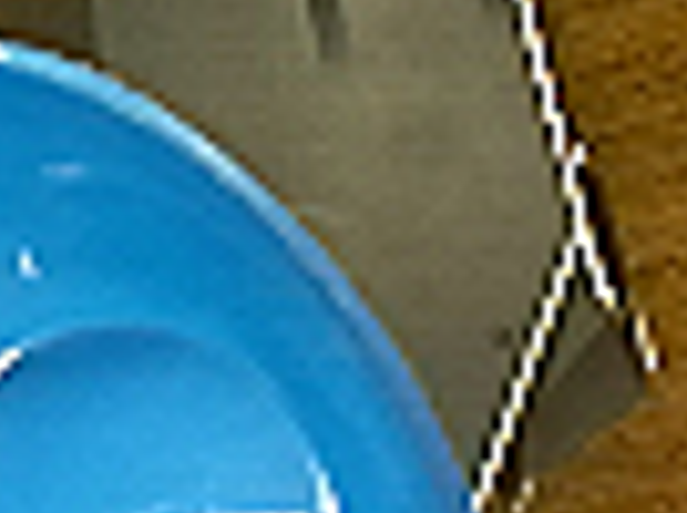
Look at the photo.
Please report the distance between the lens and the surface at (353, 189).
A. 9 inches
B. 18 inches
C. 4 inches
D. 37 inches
B
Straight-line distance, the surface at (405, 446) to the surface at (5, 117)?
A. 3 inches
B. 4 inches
A
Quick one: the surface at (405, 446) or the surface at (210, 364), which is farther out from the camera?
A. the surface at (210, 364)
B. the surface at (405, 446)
A
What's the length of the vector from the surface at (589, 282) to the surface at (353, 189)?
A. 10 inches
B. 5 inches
B
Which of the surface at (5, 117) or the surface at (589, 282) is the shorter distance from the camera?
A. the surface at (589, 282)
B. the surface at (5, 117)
B
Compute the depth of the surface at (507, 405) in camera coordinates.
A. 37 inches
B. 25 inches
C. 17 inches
C
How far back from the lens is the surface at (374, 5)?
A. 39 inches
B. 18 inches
B
